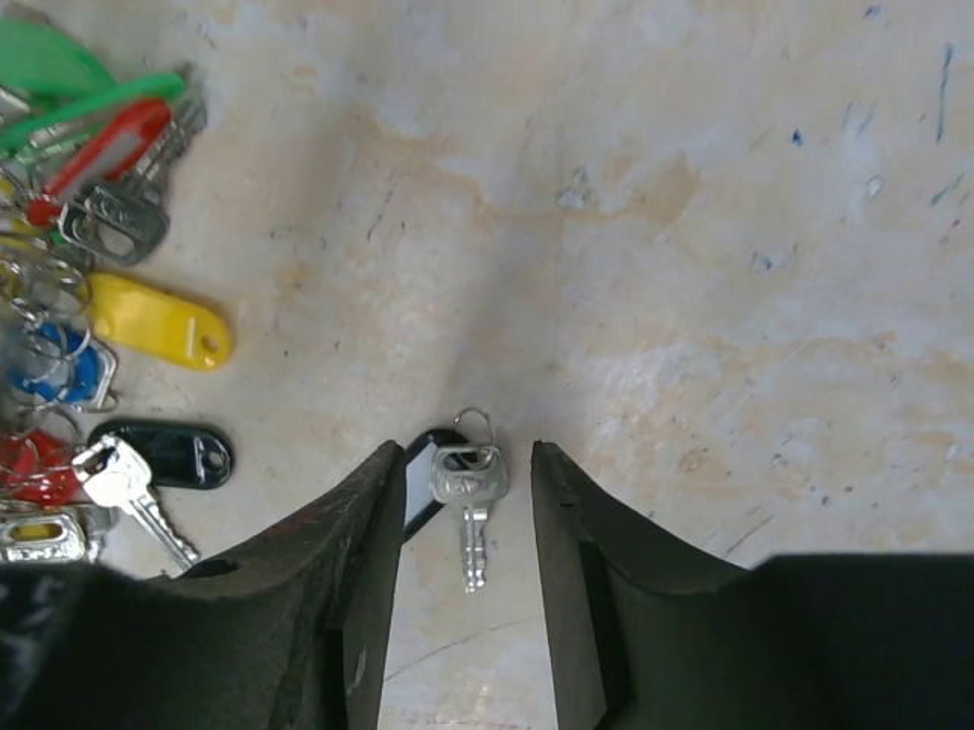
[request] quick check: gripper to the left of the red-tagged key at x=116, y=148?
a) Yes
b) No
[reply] b)
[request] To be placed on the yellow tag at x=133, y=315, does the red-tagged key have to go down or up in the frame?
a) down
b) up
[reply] a)
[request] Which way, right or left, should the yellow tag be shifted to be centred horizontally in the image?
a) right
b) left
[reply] a)
